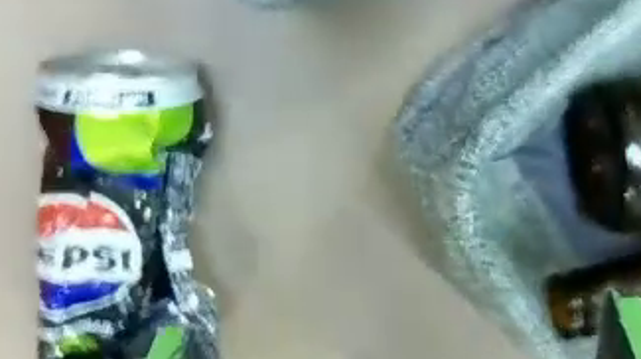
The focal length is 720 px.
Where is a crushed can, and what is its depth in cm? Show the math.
Location: (115, 221)
Endpoints: (35, 224), (189, 222)
Apparent size = sqrt((189 - 35)^2 + (224 - 222)^2) = 154 px
True size: about 5.3 cm
Depth = focal length * true size / apparent size = 720 * 5.3 / 154 = 24.8 cm
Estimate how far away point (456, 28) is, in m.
0.25
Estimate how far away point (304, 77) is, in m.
0.26
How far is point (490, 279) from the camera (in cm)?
18.1
